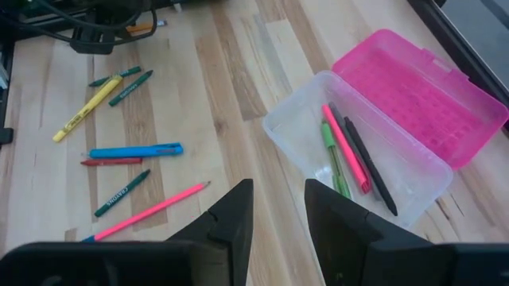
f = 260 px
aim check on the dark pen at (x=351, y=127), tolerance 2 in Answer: No.
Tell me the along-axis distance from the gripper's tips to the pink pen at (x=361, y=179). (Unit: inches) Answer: ~7.8 in.
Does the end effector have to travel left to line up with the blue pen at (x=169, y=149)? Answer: Yes.
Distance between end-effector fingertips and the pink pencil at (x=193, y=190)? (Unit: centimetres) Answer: ~25.7 cm.
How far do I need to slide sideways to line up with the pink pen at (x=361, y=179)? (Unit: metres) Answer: 0.126 m to the right.
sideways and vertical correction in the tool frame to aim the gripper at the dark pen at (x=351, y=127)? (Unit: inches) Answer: 4.9 in to the right / 1.9 in down.
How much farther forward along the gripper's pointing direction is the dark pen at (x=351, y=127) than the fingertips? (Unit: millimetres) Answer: ~253 mm.
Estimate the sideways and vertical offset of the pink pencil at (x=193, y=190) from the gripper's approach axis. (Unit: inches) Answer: 3.6 in to the left / 4.8 in down.
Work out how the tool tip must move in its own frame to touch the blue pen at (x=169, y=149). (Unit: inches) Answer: 5.2 in to the left / 3.1 in down / 9.5 in forward.
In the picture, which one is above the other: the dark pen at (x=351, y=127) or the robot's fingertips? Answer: The dark pen at (x=351, y=127).
